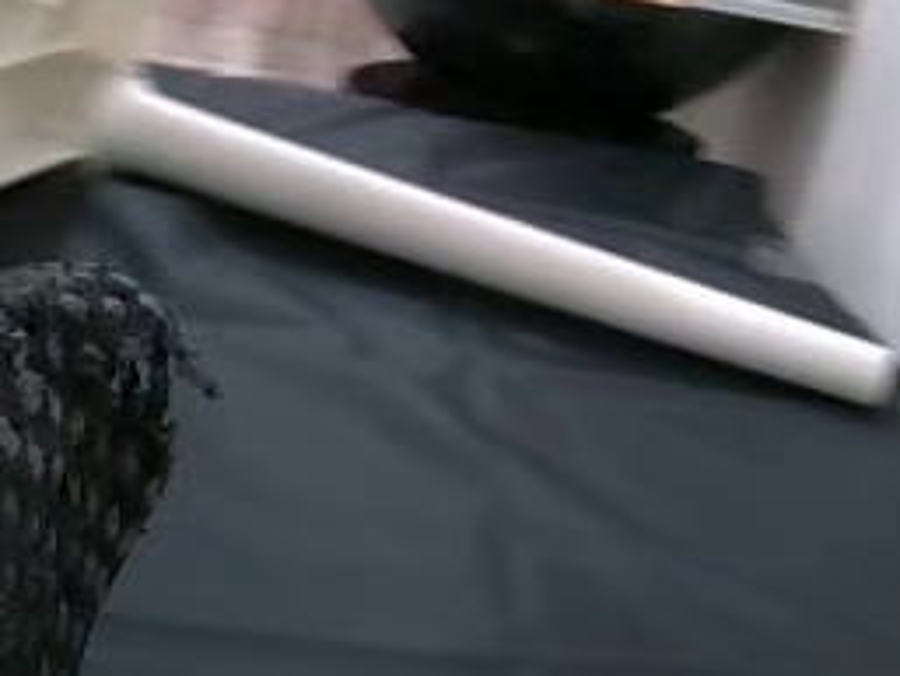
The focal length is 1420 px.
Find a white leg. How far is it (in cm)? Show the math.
Location: (162, 138)
Endpoints: (98, 112), (889, 397)
Apparent size = sqrt((889 - 98)^2 + (397 - 112)^2) = 841 px
Real size: about 36.1 cm
Distance from the camera = focal length * real size / apparent size = 1420 * 36.1 / 841 = 61.0 cm
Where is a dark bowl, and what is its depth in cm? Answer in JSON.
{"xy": [583, 50], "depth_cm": 94.0}
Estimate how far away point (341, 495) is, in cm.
44.0
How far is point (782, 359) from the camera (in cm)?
59.7
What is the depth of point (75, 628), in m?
0.085
